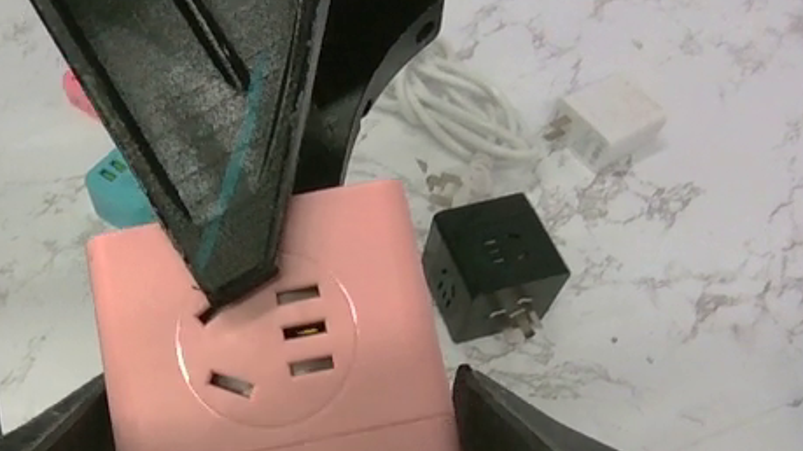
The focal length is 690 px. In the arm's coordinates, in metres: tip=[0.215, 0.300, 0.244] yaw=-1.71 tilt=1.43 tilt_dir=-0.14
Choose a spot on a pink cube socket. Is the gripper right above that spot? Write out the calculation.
Pink cube socket: pixel (287, 418)
Where the gripper would land: (292, 388)
Gap right in the picture ≈ -0.002 m
Gap up in the picture ≈ -0.017 m
Picture right, in the arm's axes = (cos(yaw), sin(yaw)) = (cos(-1.71), sin(-1.71)) = (-0.139, -0.990)
Picture up, in the arm's axes = (-sin(yaw), cos(yaw)) = (0.990, -0.139)
Move = gap right × picture right + gap up × picture up = -0.002 × (-0.139, -0.990) + (-0.017) × (0.990, -0.139) = (-0.017, 0.004) m
New position = tip + move = (0.215, 0.300) + (-0.017, 0.004) = (0.198, 0.304) m
Length of the move = √((-0.017)² + 0.004²) = 0.017 m
Lined up (within 0.02 m)? 0.017 < 0.02, so yes
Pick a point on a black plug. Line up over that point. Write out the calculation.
Black plug: pixel (497, 273)
Where the gripper would land: (292, 388)
Gap right in the picture ≈ 0.112 m
Gap up in the picture ≈ 0.144 m
Picture right, in the arm's axes = (cos(yaw), sin(yaw)) = (cos(-1.71), sin(-1.71)) = (-0.139, -0.990)
Picture up, in the arm's axes = (-sin(yaw), cos(yaw)) = (0.990, -0.139)
Move = gap right × picture right + gap up × picture up = 0.112 × (-0.139, -0.990) + 0.144 × (0.990, -0.139) = (0.127, -0.131) m
New position = tip + move = (0.215, 0.300) + (0.127, -0.131) = (0.342, 0.169) m
Length of the move = √(0.127² + (-0.131)²) = 0.182 m
Lined up already (within 0.02 m)? 0.182 ≥ 0.02, so no
